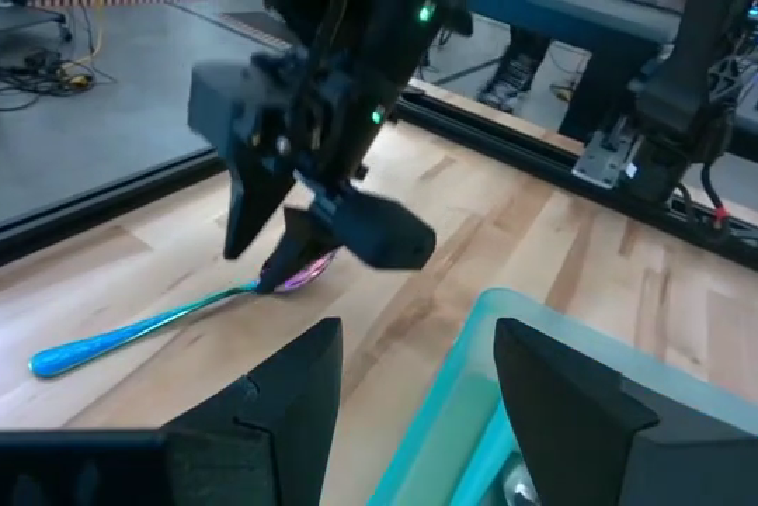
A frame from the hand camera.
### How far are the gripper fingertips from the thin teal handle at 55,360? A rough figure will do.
Straight-line range from the fingertips to the thin teal handle at 55,360: 24 cm.

